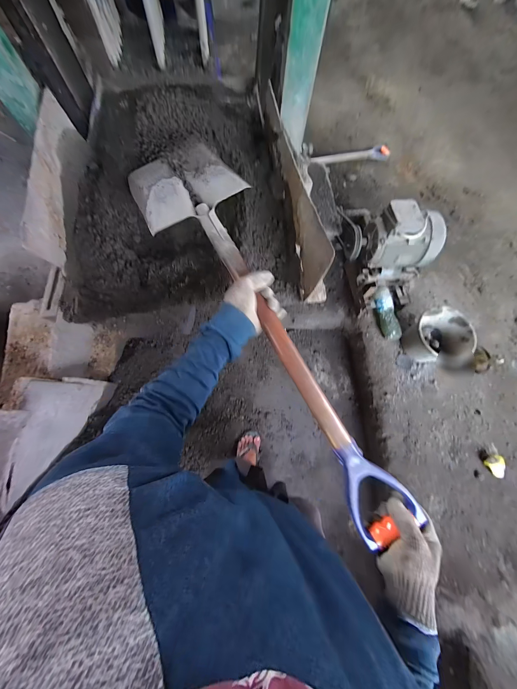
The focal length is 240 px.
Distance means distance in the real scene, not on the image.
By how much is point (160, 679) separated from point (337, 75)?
272.1 cm

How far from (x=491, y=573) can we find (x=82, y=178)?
1.882 m

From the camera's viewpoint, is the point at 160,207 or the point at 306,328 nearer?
the point at 160,207

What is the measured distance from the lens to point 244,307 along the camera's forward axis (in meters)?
0.427

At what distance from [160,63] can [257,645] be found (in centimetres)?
102.4

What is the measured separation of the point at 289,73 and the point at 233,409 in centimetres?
123.9

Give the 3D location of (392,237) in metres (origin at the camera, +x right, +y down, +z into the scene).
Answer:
(0.525, -0.421, 0.955)

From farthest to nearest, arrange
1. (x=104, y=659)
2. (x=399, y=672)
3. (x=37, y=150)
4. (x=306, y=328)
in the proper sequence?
(x=306, y=328), (x=37, y=150), (x=399, y=672), (x=104, y=659)

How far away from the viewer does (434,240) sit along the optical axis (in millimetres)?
972

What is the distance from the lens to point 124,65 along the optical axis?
0.619 m

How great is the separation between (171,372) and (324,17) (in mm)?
780

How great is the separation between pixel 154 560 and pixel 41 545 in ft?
0.214

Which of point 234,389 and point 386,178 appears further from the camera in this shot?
point 386,178

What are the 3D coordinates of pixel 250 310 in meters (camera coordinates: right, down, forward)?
(-0.014, -0.061, 0.441)

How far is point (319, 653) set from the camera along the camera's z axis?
0.495 feet

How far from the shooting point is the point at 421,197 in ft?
5.097

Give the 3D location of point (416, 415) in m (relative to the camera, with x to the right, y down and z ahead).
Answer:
(0.729, 0.328, 1.124)

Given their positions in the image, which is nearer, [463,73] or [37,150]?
[37,150]

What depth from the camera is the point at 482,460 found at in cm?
108.7

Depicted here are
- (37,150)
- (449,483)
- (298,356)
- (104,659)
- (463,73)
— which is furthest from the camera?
(463,73)

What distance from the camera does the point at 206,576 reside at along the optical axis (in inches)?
6.30

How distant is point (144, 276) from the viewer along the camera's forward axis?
58.6 centimetres

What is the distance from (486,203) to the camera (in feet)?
4.804
